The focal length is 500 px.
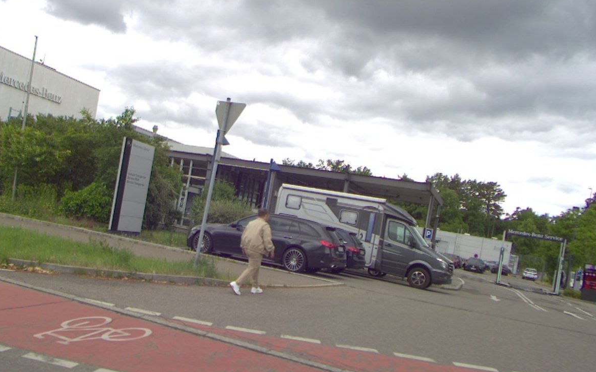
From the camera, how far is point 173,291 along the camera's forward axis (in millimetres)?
8367

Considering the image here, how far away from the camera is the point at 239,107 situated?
411 inches

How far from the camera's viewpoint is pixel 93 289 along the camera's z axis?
299 inches

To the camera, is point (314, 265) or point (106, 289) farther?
point (314, 265)

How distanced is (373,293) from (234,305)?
16.0 ft

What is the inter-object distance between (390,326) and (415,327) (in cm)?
53

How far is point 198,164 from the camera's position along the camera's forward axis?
29859 mm

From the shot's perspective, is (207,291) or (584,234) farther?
(584,234)

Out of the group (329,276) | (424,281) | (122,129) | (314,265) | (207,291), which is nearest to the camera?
(207,291)

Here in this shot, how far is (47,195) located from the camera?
17.4 metres

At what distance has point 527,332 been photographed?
9669 mm

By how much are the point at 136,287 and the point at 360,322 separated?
377 cm

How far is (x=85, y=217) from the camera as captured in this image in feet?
55.7

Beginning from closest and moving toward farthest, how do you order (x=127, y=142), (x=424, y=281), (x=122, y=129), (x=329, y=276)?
(x=329, y=276), (x=127, y=142), (x=424, y=281), (x=122, y=129)

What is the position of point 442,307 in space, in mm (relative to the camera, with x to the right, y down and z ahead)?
(3131, 2581, 11435)

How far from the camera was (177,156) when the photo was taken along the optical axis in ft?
96.9

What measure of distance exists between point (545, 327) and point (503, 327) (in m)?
1.51

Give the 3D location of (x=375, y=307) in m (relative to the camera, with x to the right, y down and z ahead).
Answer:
(1.47, 2.27, 9.89)

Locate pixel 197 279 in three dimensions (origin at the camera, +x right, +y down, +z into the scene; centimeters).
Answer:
(-191, 171, 928)

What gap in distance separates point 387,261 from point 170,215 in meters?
11.3

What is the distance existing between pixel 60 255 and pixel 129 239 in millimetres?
6524

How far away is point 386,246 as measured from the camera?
18.3 metres
